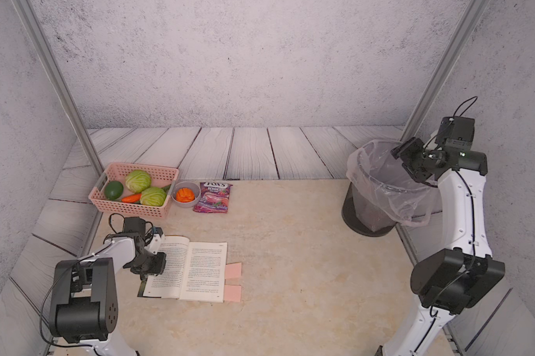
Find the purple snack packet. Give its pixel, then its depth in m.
(213, 198), 1.148 m
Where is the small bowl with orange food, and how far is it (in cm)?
(184, 193), 110.2 cm
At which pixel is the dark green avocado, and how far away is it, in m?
(113, 189), 1.158 m
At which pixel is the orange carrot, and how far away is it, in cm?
(131, 198), 114.4 cm
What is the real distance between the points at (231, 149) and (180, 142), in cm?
20.0
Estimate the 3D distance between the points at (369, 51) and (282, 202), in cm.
57.4
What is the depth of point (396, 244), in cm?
104.7
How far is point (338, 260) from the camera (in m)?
1.00
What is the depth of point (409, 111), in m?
1.03
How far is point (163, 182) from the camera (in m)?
1.21
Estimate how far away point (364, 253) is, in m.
1.01
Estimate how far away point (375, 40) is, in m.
0.86
